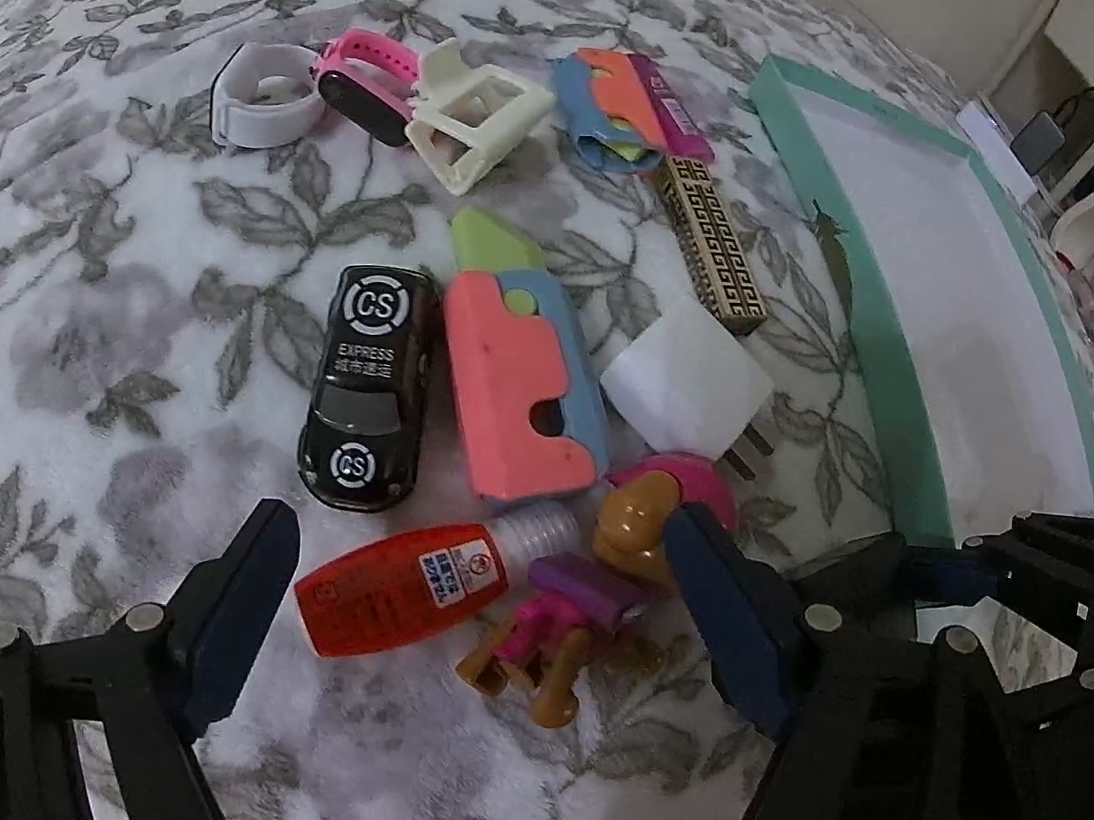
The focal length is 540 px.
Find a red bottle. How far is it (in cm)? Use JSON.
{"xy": [399, 590], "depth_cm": 12.2}
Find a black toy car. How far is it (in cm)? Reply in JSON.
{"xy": [360, 443], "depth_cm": 13.8}
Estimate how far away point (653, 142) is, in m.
0.203
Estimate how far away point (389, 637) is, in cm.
12.0
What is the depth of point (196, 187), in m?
0.189
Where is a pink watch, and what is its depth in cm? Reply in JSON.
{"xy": [350, 92], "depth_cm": 18.9}
